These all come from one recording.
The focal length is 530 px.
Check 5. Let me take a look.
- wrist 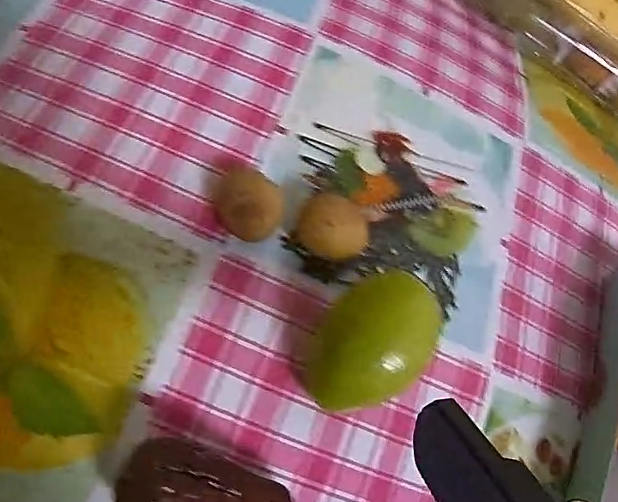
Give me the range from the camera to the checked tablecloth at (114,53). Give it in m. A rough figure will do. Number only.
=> 0.21
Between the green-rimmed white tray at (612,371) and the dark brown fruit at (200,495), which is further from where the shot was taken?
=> green-rimmed white tray
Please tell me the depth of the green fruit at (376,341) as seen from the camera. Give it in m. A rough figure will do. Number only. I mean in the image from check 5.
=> 0.16
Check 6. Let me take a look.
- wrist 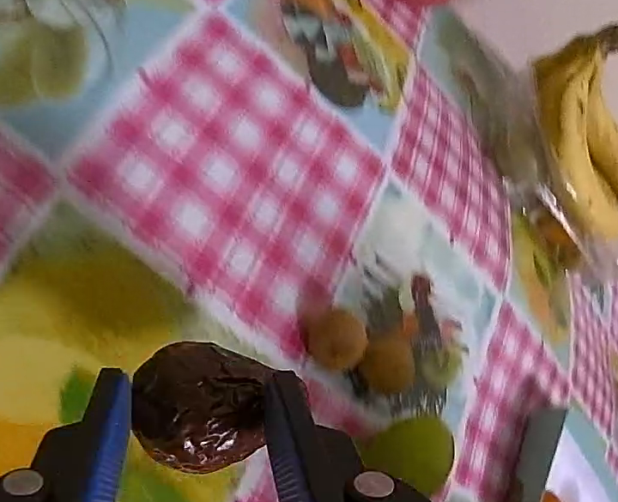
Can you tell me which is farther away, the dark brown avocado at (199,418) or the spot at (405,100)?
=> spot at (405,100)
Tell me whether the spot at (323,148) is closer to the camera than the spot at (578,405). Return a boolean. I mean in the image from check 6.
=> true
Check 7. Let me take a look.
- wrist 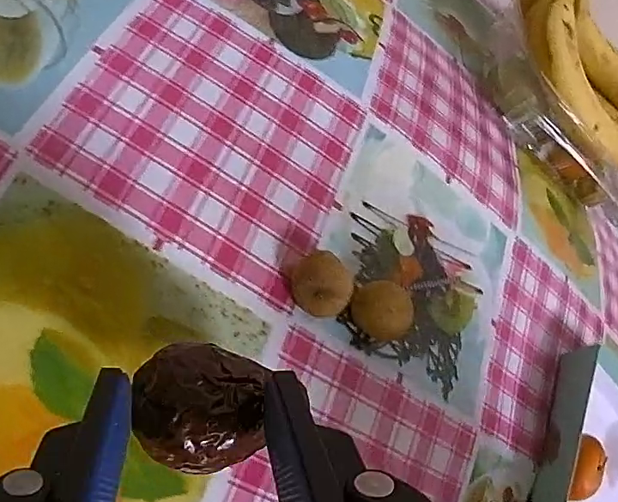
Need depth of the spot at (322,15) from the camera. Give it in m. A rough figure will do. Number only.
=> 0.29
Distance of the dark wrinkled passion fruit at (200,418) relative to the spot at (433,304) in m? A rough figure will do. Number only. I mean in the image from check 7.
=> 0.18
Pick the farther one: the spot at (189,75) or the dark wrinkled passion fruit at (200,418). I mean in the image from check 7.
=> spot at (189,75)
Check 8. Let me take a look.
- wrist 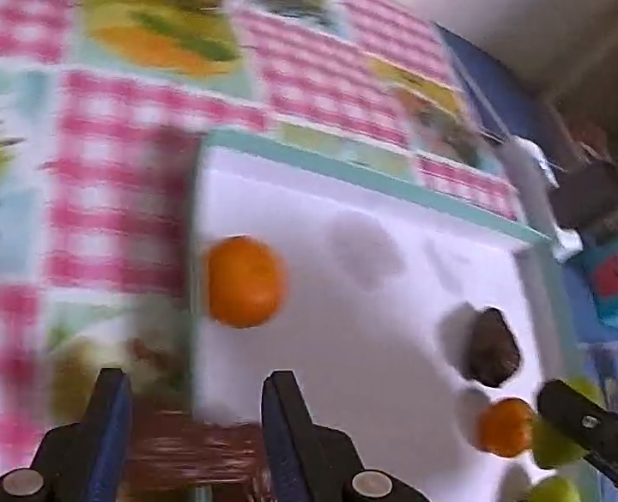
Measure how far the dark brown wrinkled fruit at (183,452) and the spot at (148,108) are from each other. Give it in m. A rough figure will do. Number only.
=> 0.18
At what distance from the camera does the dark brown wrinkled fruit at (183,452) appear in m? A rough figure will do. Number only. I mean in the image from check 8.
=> 0.16
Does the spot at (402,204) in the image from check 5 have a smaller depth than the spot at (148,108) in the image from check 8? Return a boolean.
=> true
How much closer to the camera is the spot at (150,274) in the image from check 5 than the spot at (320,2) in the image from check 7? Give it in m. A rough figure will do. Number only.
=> 0.11
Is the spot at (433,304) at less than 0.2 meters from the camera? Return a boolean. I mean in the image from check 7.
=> false
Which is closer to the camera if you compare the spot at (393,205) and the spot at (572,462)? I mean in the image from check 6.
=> spot at (393,205)
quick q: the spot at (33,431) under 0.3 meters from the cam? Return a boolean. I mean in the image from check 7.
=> true
